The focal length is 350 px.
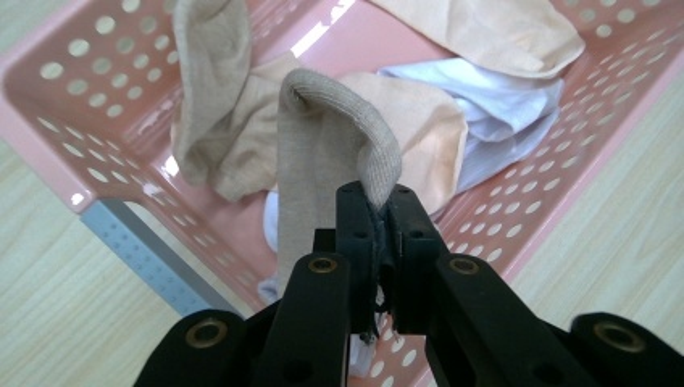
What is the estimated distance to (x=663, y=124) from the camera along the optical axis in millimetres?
258

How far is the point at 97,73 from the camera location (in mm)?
170

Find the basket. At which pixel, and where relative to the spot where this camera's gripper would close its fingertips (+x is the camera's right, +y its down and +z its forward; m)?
(65, 137), offset (-0.131, -0.032, 0.039)

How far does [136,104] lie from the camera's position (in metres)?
0.21

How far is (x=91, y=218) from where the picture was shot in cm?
13.4

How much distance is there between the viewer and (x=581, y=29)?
24.2 centimetres

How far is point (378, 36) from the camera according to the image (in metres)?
0.24

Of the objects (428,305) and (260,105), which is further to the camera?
(260,105)

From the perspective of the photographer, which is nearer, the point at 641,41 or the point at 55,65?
the point at 55,65

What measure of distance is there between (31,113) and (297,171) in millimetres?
112

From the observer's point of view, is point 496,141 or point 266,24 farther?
point 266,24

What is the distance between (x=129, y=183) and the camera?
17.0 cm

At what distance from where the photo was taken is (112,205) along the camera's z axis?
0.455ft

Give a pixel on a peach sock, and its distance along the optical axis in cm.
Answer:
[492,31], 23.6 cm

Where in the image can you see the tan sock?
(339,152)

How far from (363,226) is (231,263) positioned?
0.411ft

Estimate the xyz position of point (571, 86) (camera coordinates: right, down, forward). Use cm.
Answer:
(15.9, -7.4, 24.0)

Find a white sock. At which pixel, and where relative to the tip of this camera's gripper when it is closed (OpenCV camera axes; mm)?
(499, 104), offset (81, -59, 87)

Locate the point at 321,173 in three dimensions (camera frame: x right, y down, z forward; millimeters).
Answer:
(-8, -8, 141)

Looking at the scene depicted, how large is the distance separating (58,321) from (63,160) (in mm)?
126

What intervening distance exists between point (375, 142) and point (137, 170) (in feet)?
0.51
